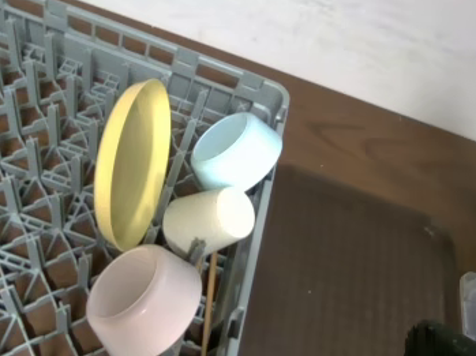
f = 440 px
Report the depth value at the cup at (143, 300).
15.5 inches

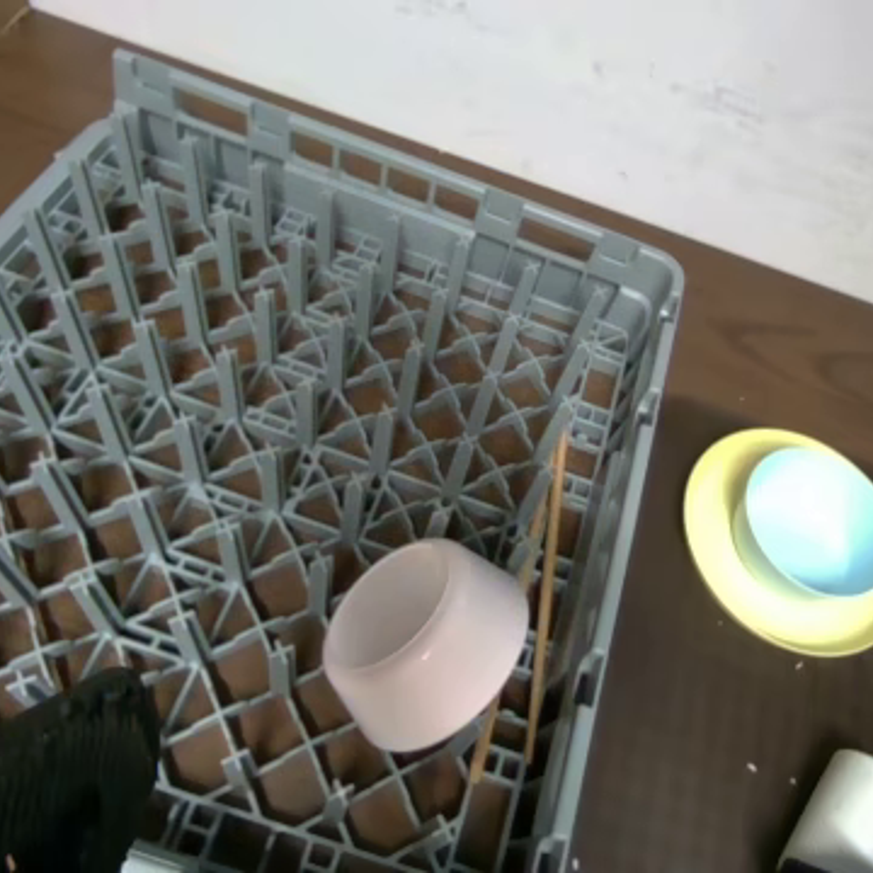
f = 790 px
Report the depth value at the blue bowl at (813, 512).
24.1 inches

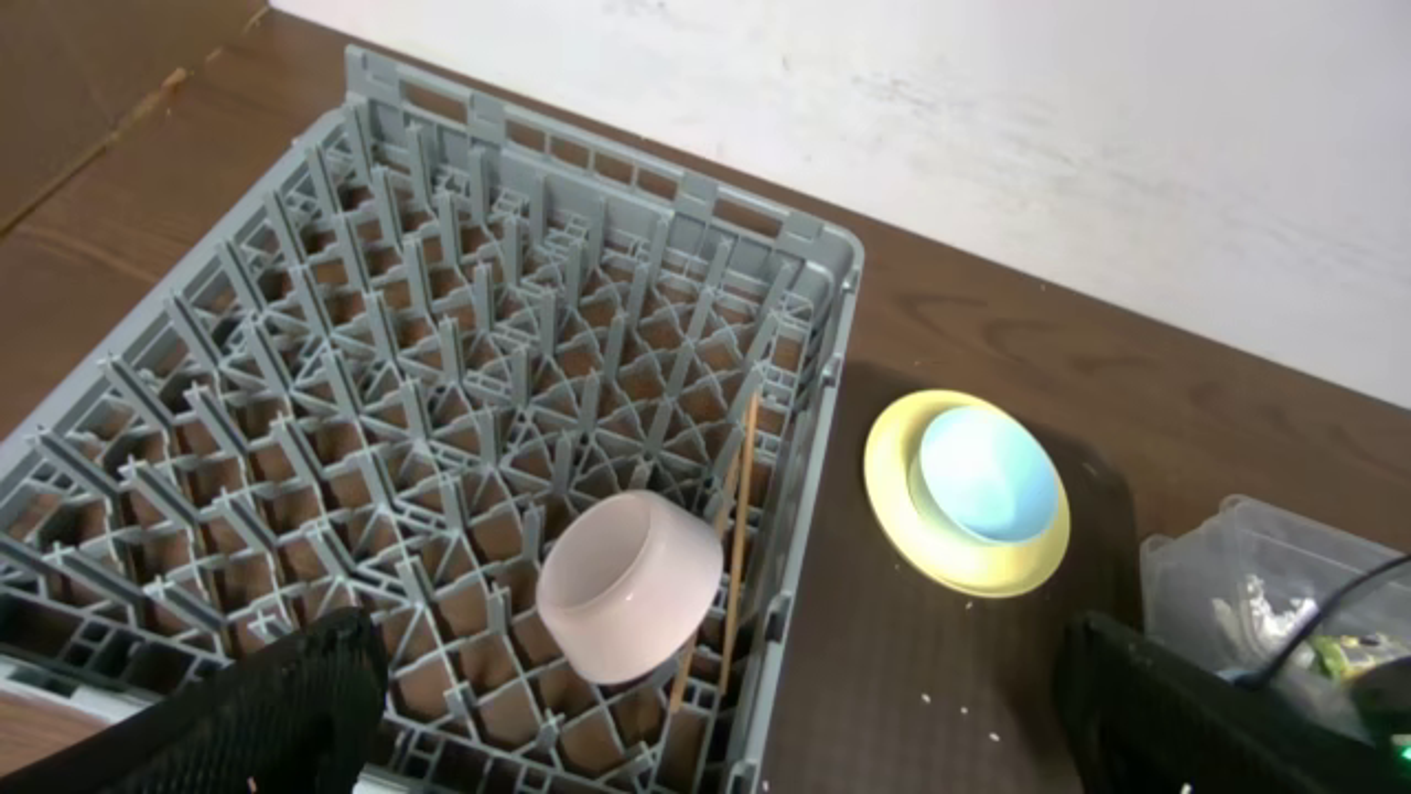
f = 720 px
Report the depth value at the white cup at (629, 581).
15.5 inches

